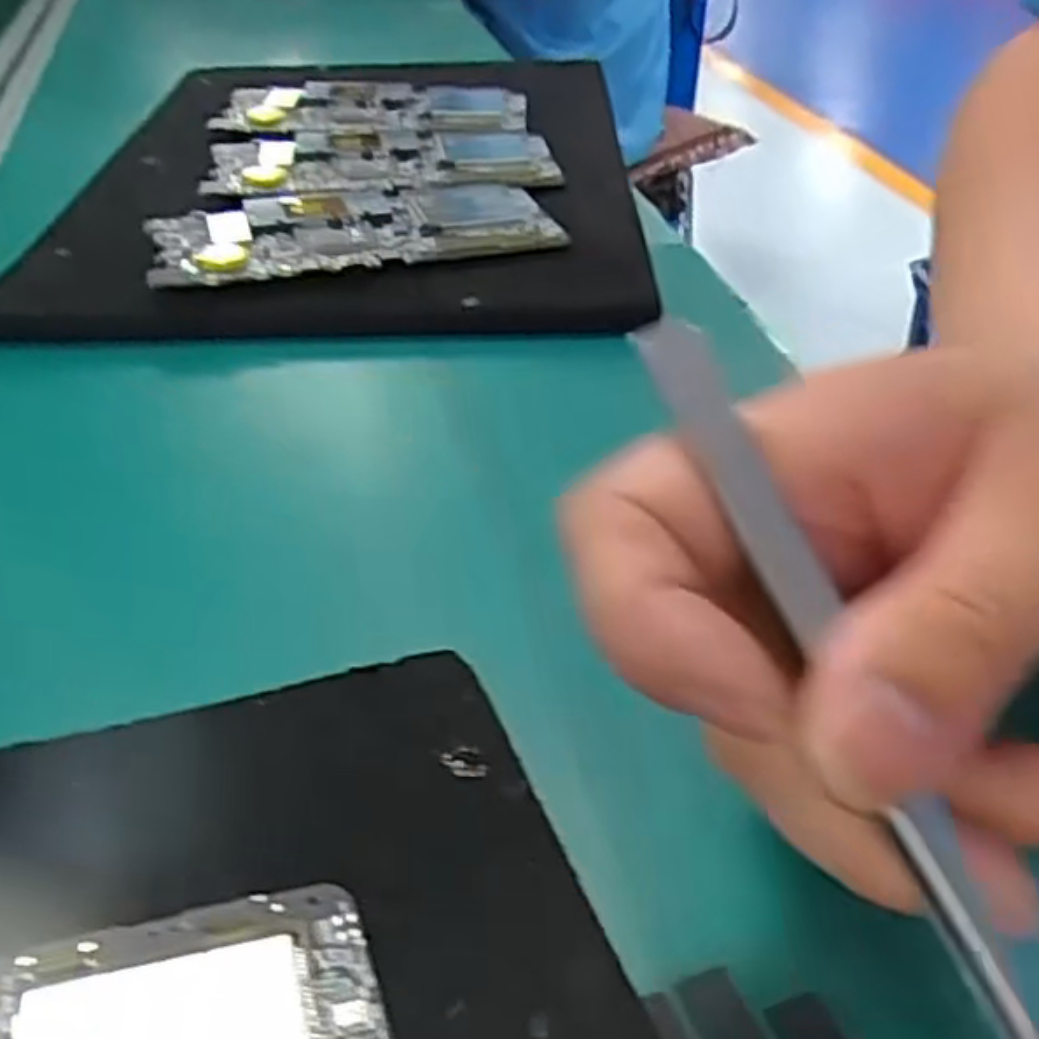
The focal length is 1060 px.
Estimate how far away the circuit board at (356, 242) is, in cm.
43.4
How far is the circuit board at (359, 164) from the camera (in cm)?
51.0
